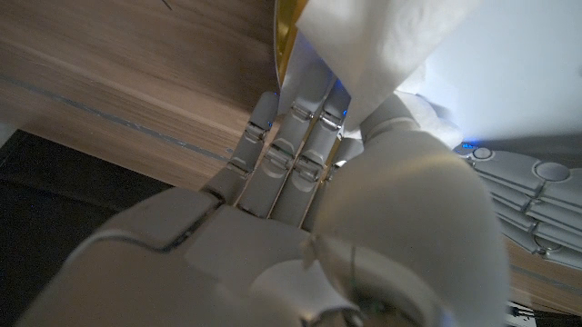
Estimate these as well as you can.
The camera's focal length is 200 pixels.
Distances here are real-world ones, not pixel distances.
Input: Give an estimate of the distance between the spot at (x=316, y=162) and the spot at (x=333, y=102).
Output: Around 3.2 cm
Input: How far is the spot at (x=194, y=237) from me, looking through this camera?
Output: Around 6.3 cm
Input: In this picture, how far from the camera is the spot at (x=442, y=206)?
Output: Around 5.1 cm
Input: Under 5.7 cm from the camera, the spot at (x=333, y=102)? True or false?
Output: False
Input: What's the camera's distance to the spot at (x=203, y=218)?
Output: Around 7.1 cm
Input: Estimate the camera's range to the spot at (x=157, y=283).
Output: Around 5.0 cm
